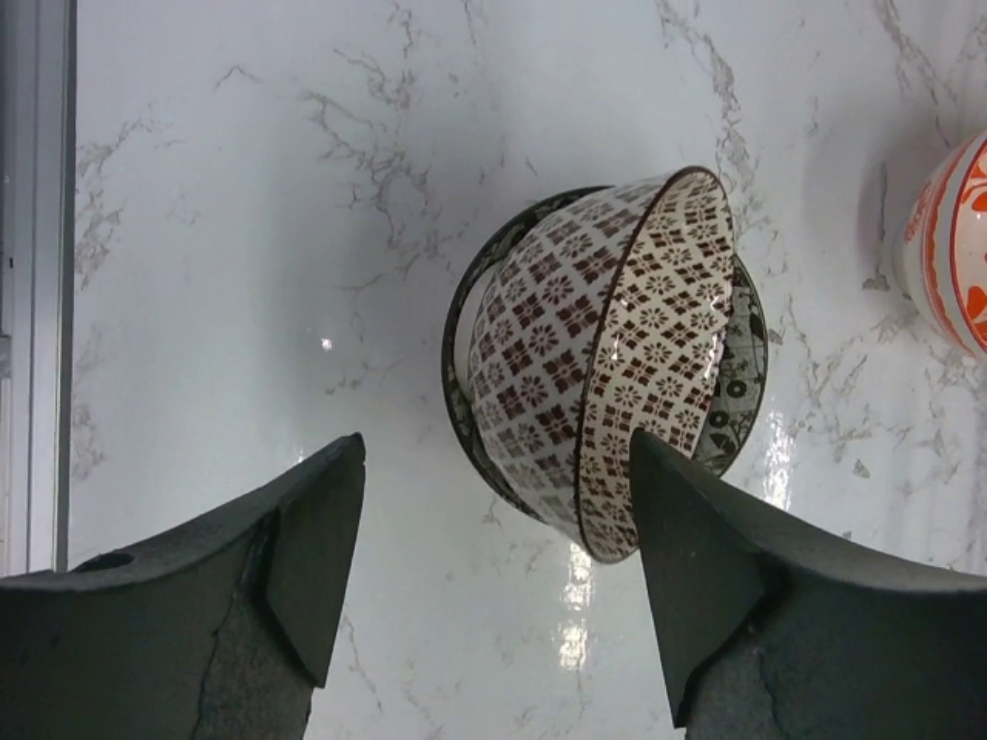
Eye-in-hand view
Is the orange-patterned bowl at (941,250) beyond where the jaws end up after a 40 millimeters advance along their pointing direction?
yep
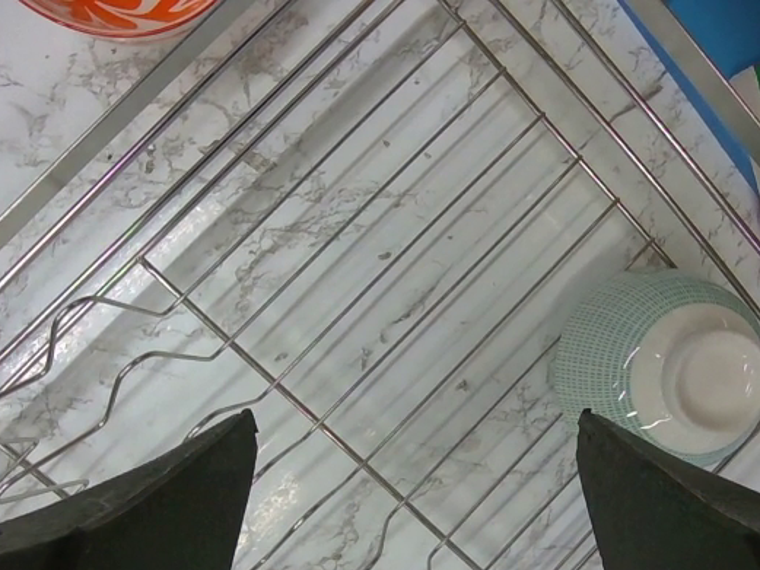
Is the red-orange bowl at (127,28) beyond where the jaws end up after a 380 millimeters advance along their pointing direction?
nope
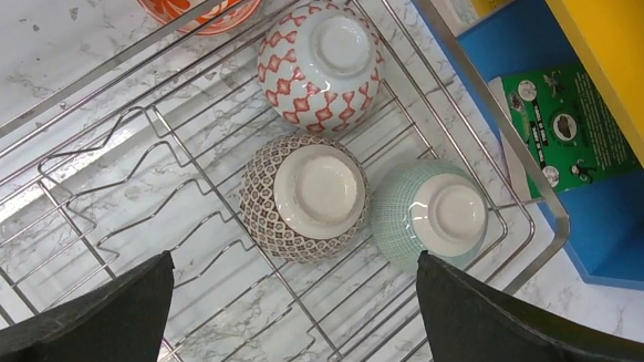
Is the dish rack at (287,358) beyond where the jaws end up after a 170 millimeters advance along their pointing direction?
nope
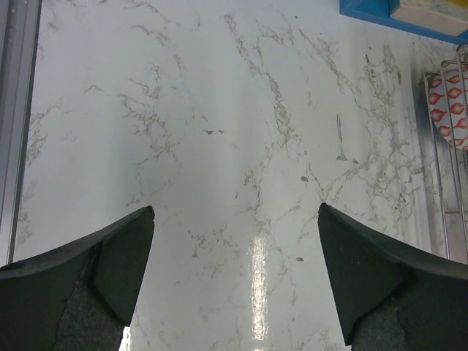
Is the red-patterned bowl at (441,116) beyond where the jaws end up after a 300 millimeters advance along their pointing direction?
nope
